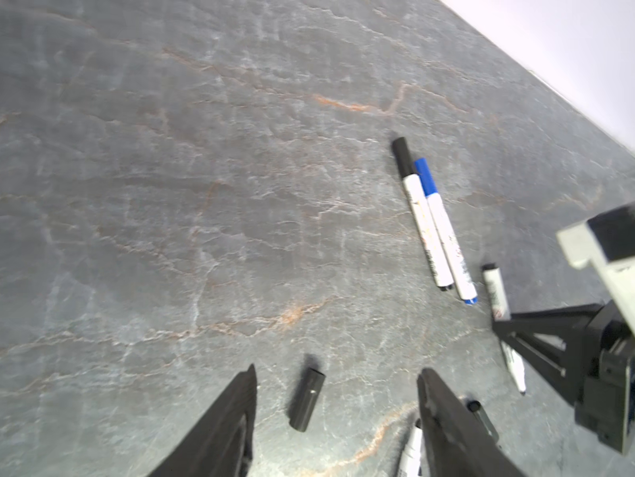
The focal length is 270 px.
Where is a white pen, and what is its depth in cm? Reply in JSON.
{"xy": [491, 274], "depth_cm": 27.8}
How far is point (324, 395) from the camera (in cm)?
19.5
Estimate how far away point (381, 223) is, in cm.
23.8
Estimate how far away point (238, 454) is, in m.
0.08
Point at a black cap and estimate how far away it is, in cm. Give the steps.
Location: (401, 153)
Endpoints: (397, 138), (409, 175)
Size in the image = √((409 - 397)² + (175 - 138)²) = 39 px
Actual size ≈ 3.4 cm
Distance from the camera = focal length · actual size / size in the image = 270 · 3.4 / 39 = 23.5 cm
